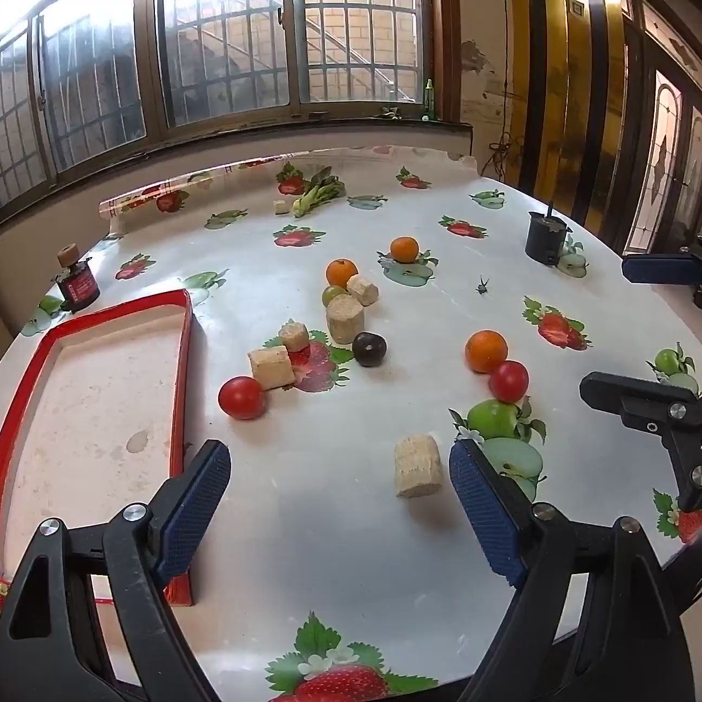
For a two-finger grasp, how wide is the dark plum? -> 29 mm, roughly.
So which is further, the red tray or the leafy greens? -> The leafy greens, I'd say.
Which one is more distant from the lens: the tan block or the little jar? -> I think the little jar.
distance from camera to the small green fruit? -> The camera is 319 mm from the small green fruit.
